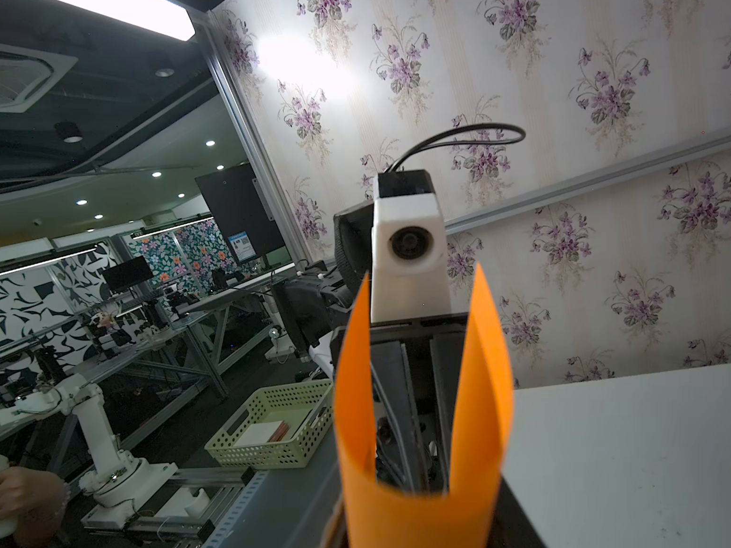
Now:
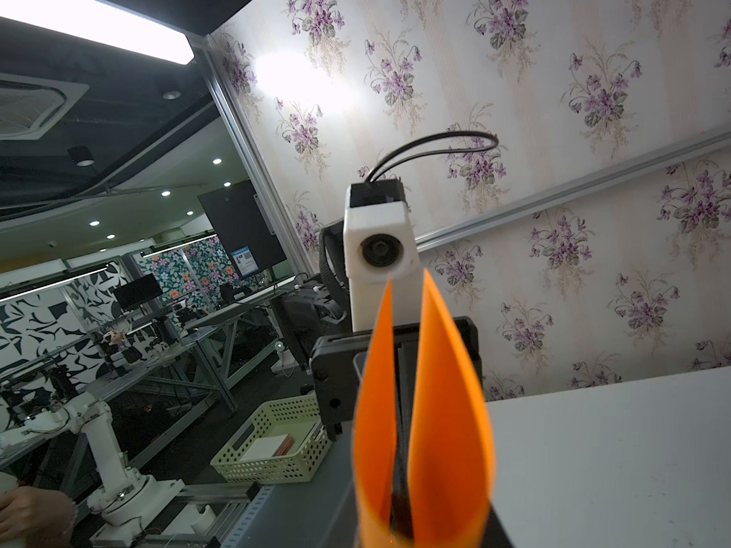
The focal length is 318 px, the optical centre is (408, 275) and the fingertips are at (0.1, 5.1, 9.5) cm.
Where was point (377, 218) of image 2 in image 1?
[409, 210]
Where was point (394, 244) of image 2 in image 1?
[425, 237]
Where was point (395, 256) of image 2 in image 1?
[425, 249]
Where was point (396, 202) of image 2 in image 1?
[428, 194]
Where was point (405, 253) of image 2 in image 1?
[435, 247]
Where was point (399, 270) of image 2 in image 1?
[428, 263]
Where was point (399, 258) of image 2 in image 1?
[429, 251]
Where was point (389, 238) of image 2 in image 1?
[420, 230]
